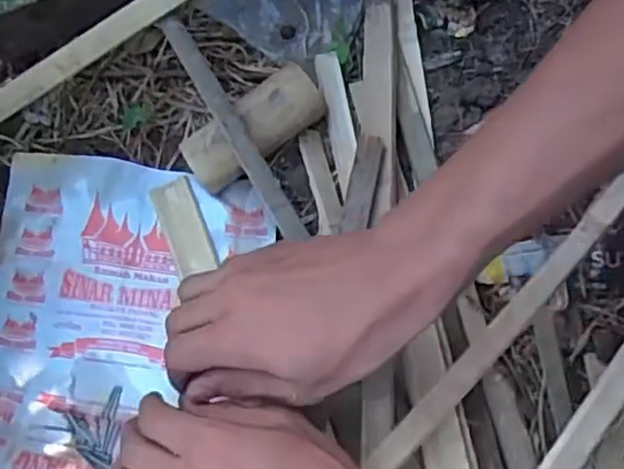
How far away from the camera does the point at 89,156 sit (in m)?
0.516

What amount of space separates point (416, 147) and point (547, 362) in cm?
17.2

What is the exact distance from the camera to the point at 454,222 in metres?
0.308

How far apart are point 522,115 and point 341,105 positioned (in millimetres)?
233

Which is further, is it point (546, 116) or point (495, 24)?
point (495, 24)

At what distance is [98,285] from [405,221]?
25.8cm

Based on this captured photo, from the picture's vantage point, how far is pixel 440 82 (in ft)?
1.739

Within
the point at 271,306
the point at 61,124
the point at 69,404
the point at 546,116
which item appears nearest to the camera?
the point at 546,116

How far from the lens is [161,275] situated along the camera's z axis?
501 millimetres

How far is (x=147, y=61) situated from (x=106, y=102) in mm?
46

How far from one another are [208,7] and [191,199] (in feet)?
0.491

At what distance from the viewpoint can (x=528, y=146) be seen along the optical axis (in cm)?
29.0

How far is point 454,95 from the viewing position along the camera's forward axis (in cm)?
52.6

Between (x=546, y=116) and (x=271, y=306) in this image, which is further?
(x=271, y=306)

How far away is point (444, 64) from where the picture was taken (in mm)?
531

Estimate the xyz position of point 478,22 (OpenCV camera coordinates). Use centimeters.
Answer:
(13.0, -16.6, 55.0)

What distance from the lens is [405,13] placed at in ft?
1.737

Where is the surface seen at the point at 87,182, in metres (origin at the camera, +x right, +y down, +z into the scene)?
(-0.165, -0.039, 0.511)

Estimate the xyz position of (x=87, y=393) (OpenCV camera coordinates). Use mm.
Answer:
(-154, 109, 483)

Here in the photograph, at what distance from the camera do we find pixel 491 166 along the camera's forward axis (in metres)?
0.297

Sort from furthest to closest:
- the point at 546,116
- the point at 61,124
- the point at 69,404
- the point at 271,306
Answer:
the point at 61,124 → the point at 69,404 → the point at 271,306 → the point at 546,116

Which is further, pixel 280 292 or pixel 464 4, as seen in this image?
pixel 464 4

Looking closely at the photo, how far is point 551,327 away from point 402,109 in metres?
0.182
